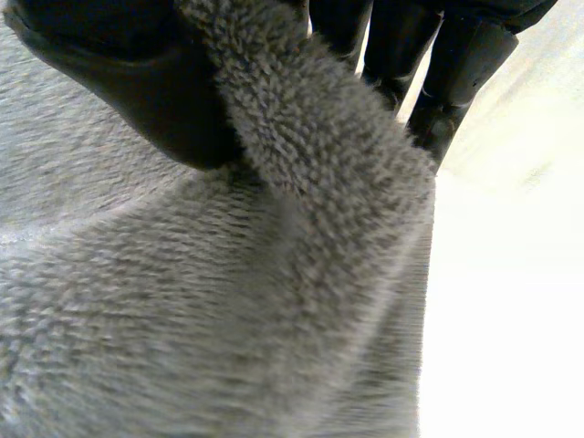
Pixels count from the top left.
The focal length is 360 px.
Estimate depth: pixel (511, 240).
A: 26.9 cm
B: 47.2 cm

B

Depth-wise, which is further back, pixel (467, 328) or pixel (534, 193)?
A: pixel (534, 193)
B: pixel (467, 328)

A

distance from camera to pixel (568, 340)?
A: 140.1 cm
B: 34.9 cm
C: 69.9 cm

B

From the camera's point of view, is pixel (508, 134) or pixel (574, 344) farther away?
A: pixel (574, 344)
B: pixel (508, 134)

B

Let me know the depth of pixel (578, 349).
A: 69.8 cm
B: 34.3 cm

B

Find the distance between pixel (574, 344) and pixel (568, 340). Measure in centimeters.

0.5 cm

